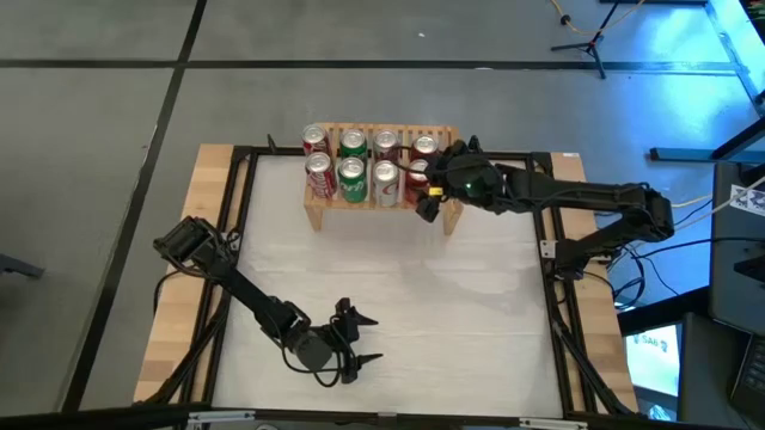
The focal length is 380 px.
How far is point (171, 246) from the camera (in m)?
0.659
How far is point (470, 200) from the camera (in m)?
0.737
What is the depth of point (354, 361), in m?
0.810
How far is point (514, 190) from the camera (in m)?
0.680
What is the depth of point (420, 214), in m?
0.777
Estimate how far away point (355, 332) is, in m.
0.797
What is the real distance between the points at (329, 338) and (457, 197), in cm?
40.4
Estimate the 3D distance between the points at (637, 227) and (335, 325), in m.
0.613
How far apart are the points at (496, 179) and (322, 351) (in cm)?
46.3
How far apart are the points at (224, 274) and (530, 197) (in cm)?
55.7
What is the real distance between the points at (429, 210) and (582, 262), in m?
0.406
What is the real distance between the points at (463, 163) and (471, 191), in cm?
5.4
